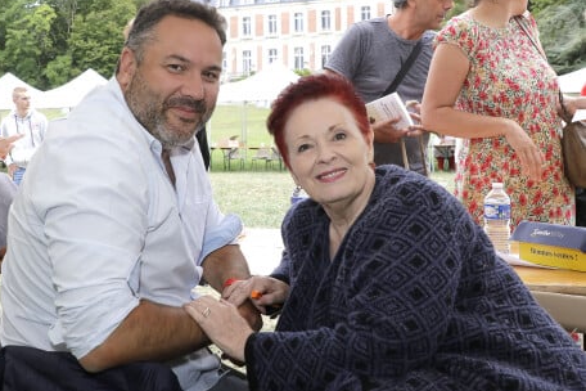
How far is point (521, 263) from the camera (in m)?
2.500
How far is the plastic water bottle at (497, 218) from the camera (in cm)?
276.8
